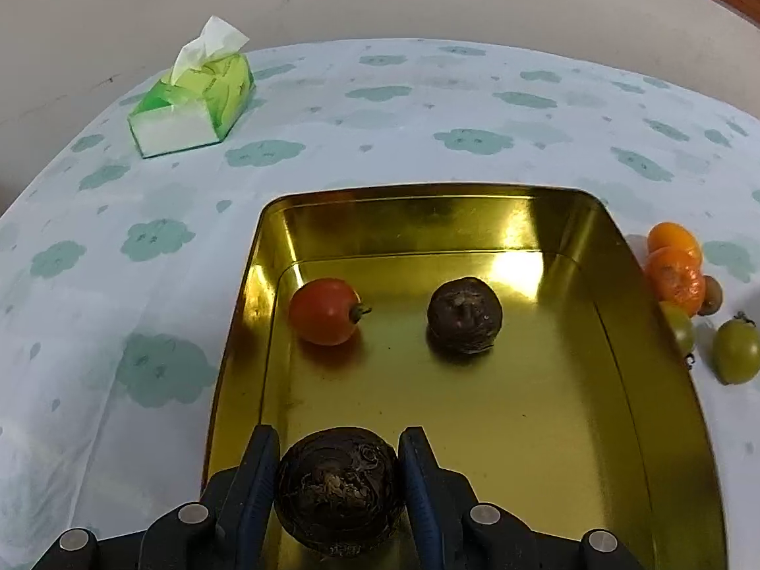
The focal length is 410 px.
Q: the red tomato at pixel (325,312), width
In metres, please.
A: Maybe 0.032 metres.
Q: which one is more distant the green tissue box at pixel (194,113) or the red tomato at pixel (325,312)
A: The green tissue box is further away.
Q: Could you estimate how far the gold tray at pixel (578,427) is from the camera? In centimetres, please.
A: I'd say 15.6 centimetres.
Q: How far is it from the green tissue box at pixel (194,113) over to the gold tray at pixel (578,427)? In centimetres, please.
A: Just about 37.6 centimetres.
